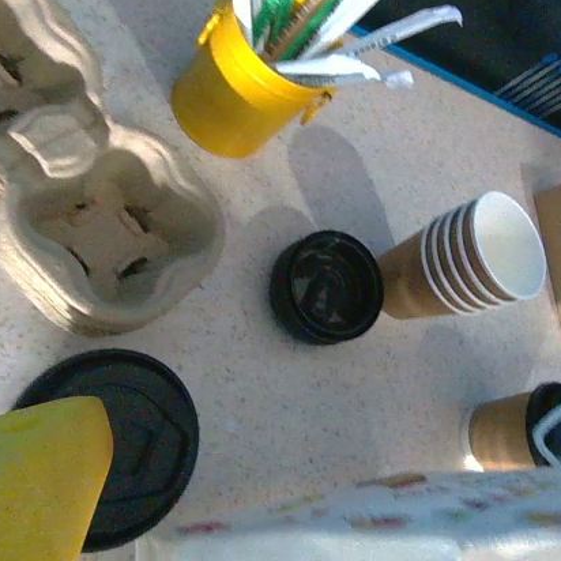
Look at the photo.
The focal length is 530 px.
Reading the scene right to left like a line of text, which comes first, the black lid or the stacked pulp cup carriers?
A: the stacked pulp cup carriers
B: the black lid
B
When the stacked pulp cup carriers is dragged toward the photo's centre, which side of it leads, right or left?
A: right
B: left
A
